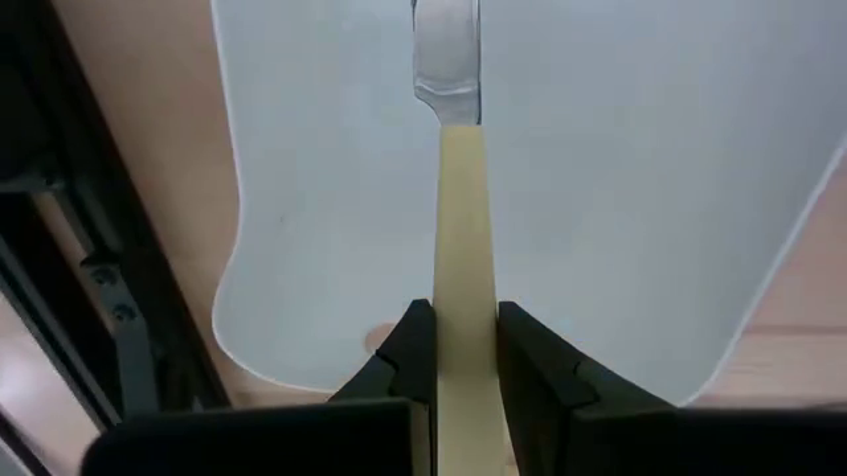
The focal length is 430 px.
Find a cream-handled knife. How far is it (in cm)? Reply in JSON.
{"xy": [471, 454], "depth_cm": 8.9}
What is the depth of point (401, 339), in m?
0.08
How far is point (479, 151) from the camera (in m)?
0.11
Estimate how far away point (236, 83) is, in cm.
16.3
